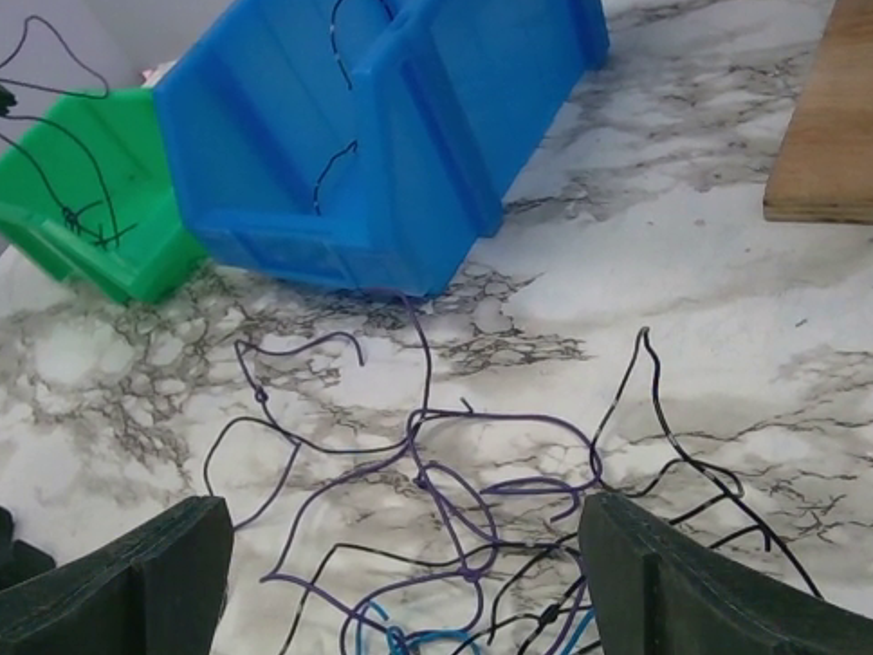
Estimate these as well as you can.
(1) To back away from the green bin at <69, 237>, should the gripper move toward the right or left side of the image?
Solution: right
(2) Which side of the green bin at <69, 237> would you tap to send it away from the middle of the picture, right or left?
Solution: right
